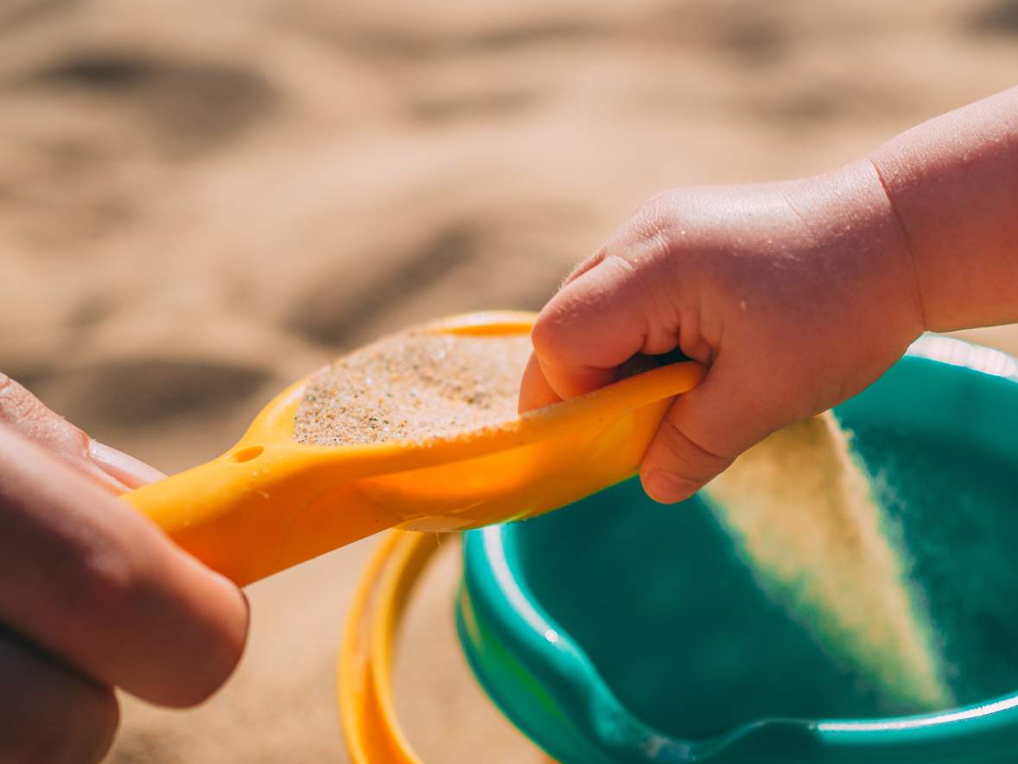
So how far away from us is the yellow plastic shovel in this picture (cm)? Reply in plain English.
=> Around 33.0 centimeters.
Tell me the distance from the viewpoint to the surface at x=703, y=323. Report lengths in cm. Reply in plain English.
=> Somewhere near 34.8 centimeters.
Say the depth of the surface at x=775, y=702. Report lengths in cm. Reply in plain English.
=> Somewhere near 40.2 centimeters.
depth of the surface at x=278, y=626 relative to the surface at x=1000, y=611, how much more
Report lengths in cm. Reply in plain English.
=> Around 7.5 centimeters, I think.
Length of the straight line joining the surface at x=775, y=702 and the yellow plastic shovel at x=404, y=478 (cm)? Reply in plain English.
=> Close to 11.7 centimeters.
